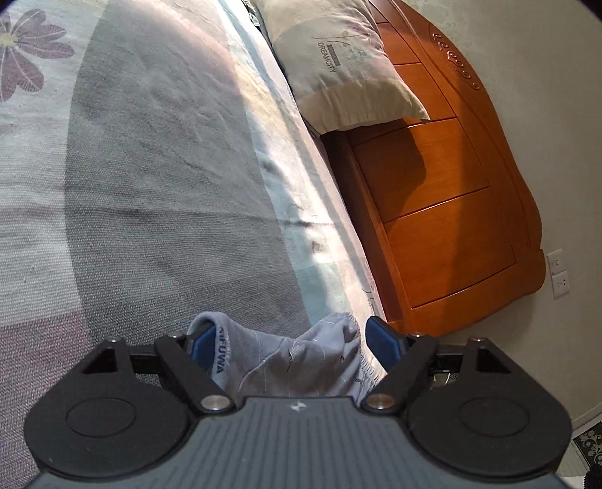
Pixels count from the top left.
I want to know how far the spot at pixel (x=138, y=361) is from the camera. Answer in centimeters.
Roughly 8.2 cm from the viewpoint.
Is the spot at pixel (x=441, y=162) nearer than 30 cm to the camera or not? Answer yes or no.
No
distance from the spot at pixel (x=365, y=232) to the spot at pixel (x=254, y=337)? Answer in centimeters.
65.2 cm
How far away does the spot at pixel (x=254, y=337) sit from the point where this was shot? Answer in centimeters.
Its depth is about 16.9 cm.
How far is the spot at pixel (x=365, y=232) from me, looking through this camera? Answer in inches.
It's about 30.5 in away.
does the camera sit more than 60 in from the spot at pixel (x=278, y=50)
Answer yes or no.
No
